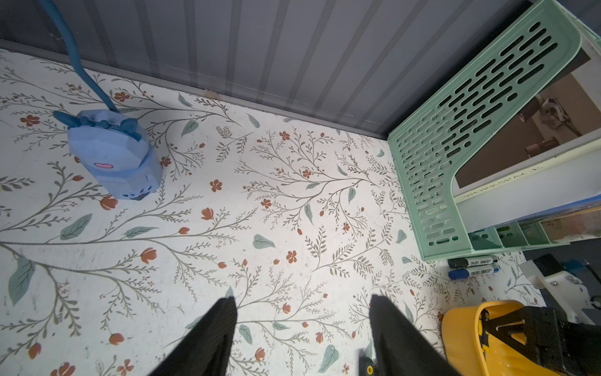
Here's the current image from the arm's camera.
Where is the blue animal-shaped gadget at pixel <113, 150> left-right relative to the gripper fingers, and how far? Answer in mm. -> left 160 millimetres
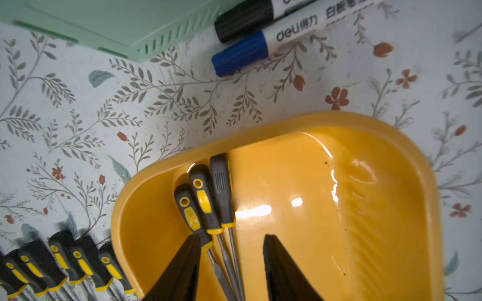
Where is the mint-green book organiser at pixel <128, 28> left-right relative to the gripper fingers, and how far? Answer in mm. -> left 59 millimetres
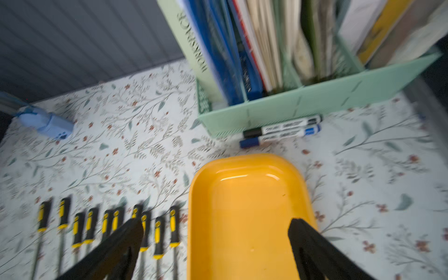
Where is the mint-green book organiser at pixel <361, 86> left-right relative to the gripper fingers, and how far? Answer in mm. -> right 215 millimetres
